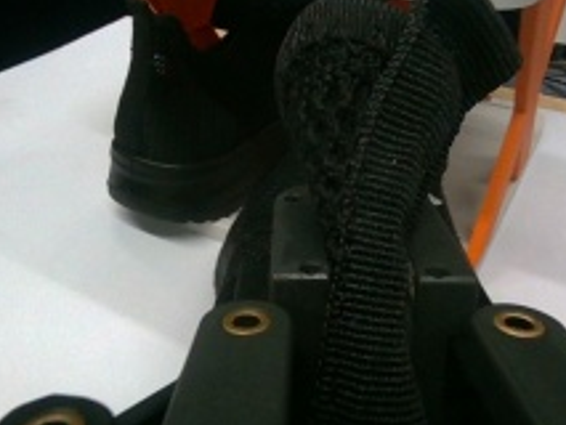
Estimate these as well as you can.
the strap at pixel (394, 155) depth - 9.0 cm
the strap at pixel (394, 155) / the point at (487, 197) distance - 23.6 cm
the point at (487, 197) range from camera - 30.7 cm
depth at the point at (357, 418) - 8.1 cm
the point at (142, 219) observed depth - 37.4 cm
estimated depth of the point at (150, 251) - 34.7 cm
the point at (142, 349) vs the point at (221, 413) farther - The point at (142, 349)
